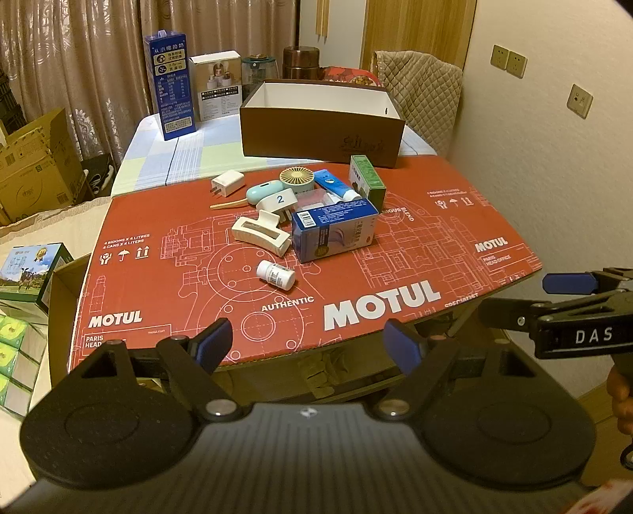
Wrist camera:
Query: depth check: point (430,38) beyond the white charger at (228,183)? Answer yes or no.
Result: yes
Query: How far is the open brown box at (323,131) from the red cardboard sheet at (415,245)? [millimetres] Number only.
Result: 299
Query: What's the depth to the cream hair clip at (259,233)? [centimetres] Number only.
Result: 42.1
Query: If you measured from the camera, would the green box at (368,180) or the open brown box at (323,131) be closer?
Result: green box
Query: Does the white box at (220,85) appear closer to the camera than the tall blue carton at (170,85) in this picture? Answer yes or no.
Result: no
